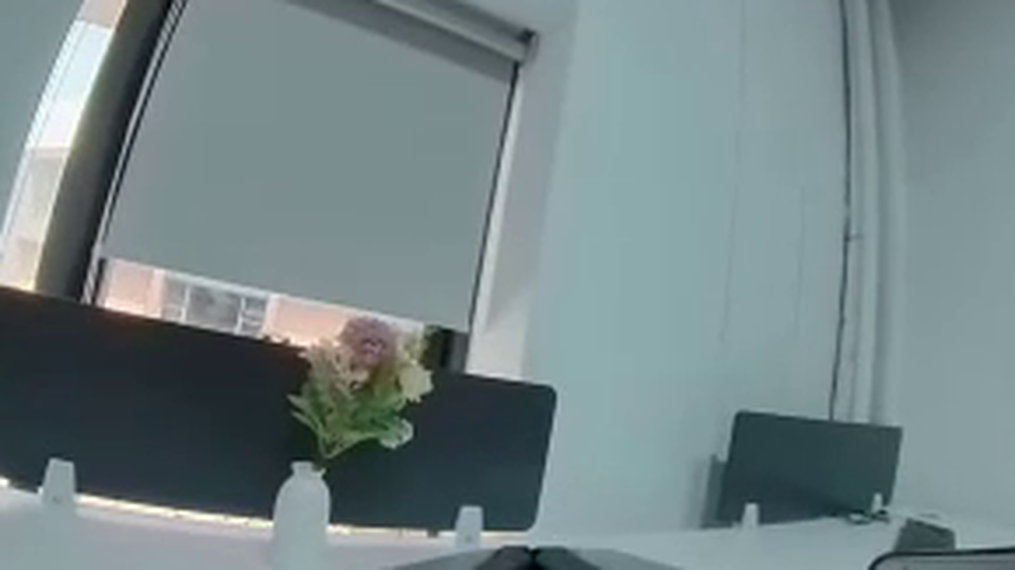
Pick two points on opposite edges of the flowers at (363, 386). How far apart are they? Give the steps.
Real span ≈ 15.4 cm
Edges: (292, 410), (425, 366)
Apparent span = √((425 − 292)² + (410 − 366)²) = 140 px
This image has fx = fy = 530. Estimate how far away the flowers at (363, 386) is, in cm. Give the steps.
Distance = focal length × real span ÷ apparent span = 530 × 15.4 ÷ 140 = 58.3 cm
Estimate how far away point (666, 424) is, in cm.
104.6
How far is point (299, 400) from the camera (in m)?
0.541
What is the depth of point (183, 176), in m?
0.792
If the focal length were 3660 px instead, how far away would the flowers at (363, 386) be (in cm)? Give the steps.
Distance = focal length × real span ÷ apparent span = 3660 × 15.4 ÷ 140 = 402.6 cm
